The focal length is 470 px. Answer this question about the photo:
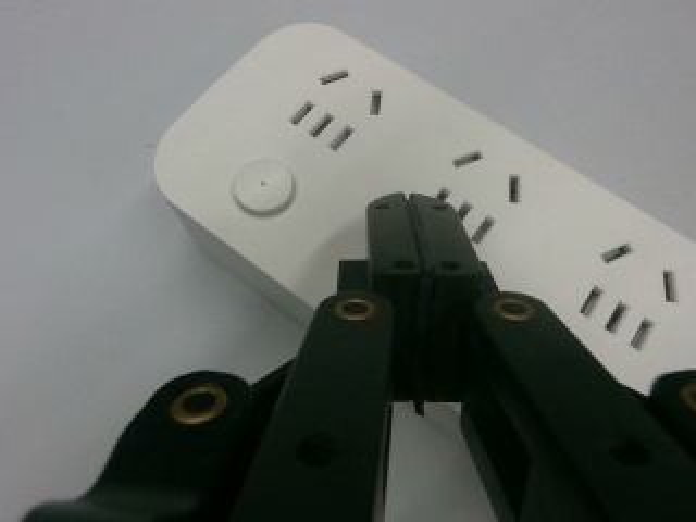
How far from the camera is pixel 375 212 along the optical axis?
100 mm

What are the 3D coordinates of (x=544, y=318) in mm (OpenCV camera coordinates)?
(31, 9, 72)

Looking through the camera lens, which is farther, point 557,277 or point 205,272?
point 205,272

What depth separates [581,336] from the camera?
0.101 metres

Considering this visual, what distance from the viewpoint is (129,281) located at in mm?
140

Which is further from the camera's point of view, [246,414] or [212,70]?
[212,70]

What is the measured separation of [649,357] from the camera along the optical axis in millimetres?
99

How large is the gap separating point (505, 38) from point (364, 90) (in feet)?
0.260

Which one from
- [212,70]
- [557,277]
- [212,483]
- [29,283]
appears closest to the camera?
[212,483]

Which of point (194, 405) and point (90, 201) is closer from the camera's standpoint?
point (194, 405)

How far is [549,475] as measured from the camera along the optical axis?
53 mm

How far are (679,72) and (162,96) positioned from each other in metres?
0.183

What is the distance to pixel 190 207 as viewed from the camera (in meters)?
0.114

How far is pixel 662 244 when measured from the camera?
10.8cm

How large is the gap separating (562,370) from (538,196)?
63 millimetres

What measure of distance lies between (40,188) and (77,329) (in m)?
0.049

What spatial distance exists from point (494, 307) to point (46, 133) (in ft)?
0.507

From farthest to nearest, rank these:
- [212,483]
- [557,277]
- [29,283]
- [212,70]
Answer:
[212,70] → [29,283] → [557,277] → [212,483]

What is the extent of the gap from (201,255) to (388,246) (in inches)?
2.96

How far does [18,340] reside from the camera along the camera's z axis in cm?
13.5

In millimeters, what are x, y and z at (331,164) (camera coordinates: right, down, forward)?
(-4, -24, 117)

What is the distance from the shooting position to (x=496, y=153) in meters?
0.117

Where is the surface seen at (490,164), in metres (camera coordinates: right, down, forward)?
(0.036, -0.024, 0.116)
